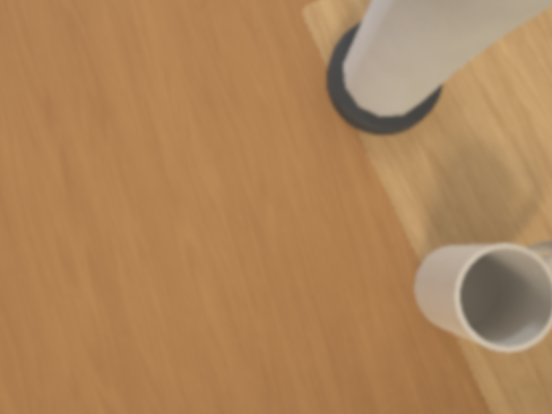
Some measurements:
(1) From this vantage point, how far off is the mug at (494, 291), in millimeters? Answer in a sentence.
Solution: It's roughly 429 mm from the lens.
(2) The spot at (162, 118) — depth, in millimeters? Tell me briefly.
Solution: Approximately 439 mm.
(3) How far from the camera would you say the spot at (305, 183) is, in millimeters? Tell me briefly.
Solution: Depth: 438 mm.
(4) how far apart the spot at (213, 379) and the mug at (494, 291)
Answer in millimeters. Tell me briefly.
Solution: Somewhere around 225 mm.
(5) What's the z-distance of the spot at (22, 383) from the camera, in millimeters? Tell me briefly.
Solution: Depth: 421 mm.
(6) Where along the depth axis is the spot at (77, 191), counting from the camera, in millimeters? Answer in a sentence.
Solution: It's about 433 mm away.
